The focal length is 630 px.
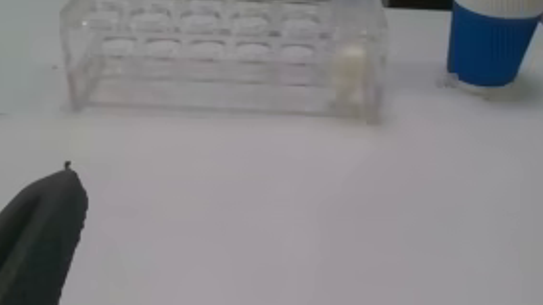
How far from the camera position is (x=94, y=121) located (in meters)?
0.47

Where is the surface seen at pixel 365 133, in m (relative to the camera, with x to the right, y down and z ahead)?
(0.070, -0.013, 0.471)

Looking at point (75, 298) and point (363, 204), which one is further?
point (363, 204)

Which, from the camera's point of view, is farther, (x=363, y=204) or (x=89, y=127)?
(x=89, y=127)

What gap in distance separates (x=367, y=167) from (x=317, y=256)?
0.10 meters

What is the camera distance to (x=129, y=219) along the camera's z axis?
1.243ft

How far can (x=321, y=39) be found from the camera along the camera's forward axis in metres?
0.47

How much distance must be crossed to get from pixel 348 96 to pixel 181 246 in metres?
0.19

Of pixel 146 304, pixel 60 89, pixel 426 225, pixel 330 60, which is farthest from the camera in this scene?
pixel 60 89

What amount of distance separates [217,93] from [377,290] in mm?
216

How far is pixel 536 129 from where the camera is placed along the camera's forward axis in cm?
48.4

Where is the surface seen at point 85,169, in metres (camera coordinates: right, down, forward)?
(-0.126, 0.012, 0.422)

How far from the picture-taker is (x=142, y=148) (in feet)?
1.46

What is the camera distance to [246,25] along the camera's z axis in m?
0.48

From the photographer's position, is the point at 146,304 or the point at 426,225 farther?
the point at 426,225

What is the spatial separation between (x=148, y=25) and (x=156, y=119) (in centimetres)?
6.8

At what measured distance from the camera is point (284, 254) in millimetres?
357

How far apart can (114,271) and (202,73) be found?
0.19m

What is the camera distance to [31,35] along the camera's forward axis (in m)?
0.60

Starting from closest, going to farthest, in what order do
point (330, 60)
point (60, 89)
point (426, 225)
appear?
1. point (426, 225)
2. point (330, 60)
3. point (60, 89)

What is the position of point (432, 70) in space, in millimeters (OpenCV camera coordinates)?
(143, -72, 566)

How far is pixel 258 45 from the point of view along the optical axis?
470 millimetres

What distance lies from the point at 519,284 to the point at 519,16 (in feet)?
0.78
